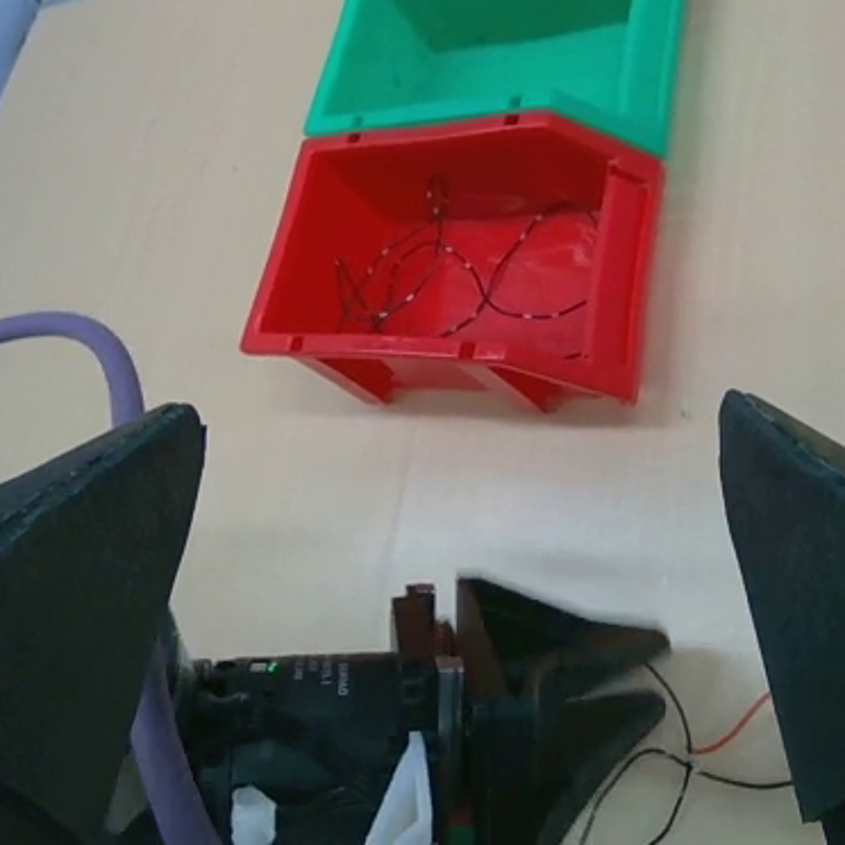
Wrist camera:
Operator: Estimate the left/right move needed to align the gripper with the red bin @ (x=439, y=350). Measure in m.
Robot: Left: 0.014 m
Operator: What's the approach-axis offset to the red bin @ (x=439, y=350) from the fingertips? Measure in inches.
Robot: 5.7 in
